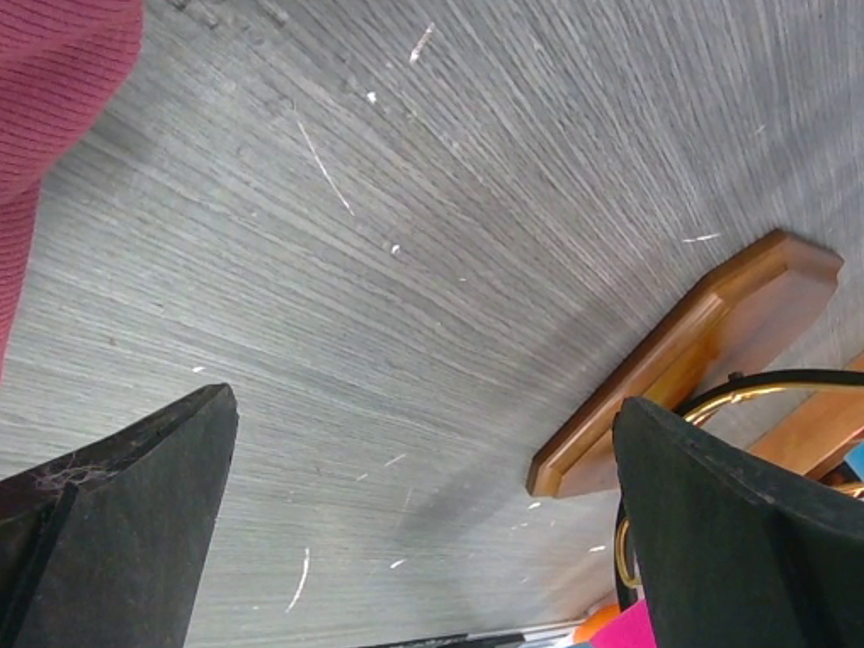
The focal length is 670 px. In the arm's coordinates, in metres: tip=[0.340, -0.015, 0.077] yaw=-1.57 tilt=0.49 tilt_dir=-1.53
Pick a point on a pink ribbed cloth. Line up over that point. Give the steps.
Pink ribbed cloth: pixel (14, 5)
Going straight down, the gripper lands at: (312, 221)
Offset right in the image ≈ -0.046 m
Offset up in the image ≈ 0.081 m
Image right, in the arm's axes = (cos(yaw), sin(yaw)) = (cos(-1.57), sin(-1.57)) = (0.001, -1.000)
Image up, in the arm's axes = (-sin(yaw), cos(yaw)) = (1.000, 0.001)
Move = offset right · image right + offset up · image up = -0.046 · (0.001, -1.000) + 0.081 · (1.000, 0.001) = (0.081, 0.046) m
Goal = tip + move = (0.340, -0.015) + (0.081, 0.046) = (0.421, 0.031) m
Length of the move = √(0.081² + 0.046²) = 0.093 m
Lined up before moving (within 0.02 m)? 0.093 ≥ 0.02, so no
